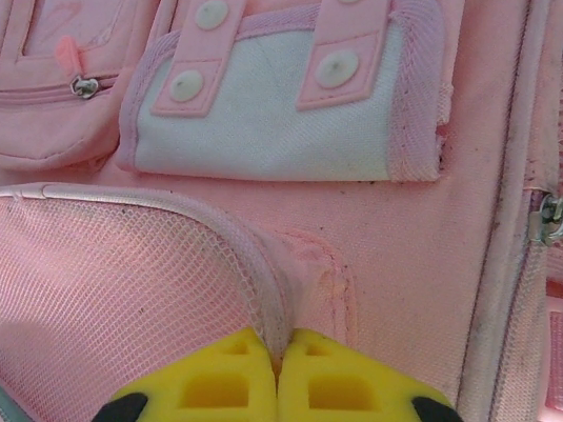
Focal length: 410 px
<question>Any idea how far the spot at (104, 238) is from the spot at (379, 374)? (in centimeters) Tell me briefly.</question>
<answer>The spot at (104, 238) and the spot at (379, 374) sit about 7.2 cm from each other.</answer>
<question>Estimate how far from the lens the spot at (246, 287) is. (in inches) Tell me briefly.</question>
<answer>Looking through the camera, the spot at (246, 287) is about 3.4 in away.</answer>
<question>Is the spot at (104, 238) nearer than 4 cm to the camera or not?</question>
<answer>no</answer>
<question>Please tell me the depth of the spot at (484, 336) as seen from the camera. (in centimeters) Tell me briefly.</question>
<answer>Seen from the camera, the spot at (484, 336) lies at a depth of 11.6 cm.</answer>
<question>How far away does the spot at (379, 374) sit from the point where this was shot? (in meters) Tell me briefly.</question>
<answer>Along the camera's viewing axis, the spot at (379, 374) is 0.070 m out.</answer>
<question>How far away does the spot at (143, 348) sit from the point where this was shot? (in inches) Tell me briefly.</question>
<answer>In camera coordinates, the spot at (143, 348) has a depth of 4.2 in.</answer>
